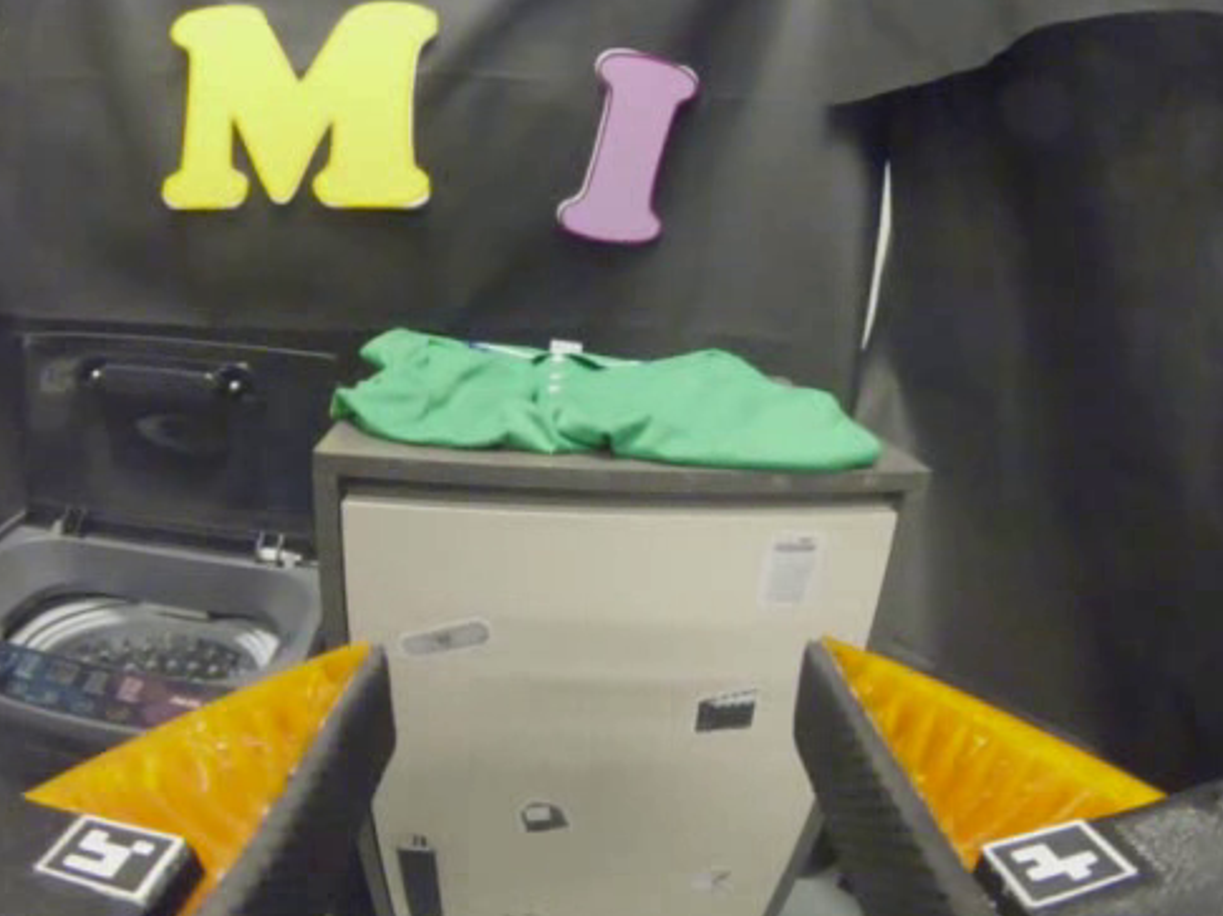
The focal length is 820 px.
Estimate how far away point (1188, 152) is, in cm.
54.0
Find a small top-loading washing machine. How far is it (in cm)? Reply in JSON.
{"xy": [112, 649], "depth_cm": 64.6}
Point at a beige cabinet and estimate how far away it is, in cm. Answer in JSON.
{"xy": [603, 733], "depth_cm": 52.7}
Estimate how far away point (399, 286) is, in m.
1.04
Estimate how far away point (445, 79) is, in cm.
98.9
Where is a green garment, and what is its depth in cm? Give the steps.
Pixel: (611, 402)
Edges: (347, 385), (850, 417)
Apparent span = √((850 − 347)² + (417 − 385)²) = 504 px
Real span ≈ 34.2 cm
Distance from the camera = focal length × real span ÷ apparent span = 820 × 34.2 ÷ 504 = 55.6 cm
